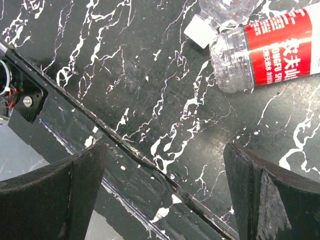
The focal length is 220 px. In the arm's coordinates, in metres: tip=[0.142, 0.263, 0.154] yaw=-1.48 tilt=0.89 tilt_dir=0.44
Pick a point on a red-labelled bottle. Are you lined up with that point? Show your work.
Red-labelled bottle: at (304, 42)
Spot straight below the gripper: (210, 129)
Offset right in the picture ≈ 0.095 m
Offset up in the picture ≈ 0.082 m
Picture right, in the arm's axes = (cos(yaw), sin(yaw)) = (cos(-1.48), sin(-1.48)) = (0.091, -0.996)
Picture up, in the arm's axes = (-sin(yaw), cos(yaw)) = (0.996, 0.091)
Move = offset right · picture right + offset up · picture up = 0.095 · (0.091, -0.996) + 0.082 · (0.996, 0.091) = (0.090, -0.087) m
New position = tip + move = (0.142, 0.263) + (0.090, -0.087) = (0.232, 0.176) m
Length of the move = √(0.090² + (-0.087)²) = 0.125 m
Lined up (within 0.02 m)? 0.125 ≥ 0.02, so no
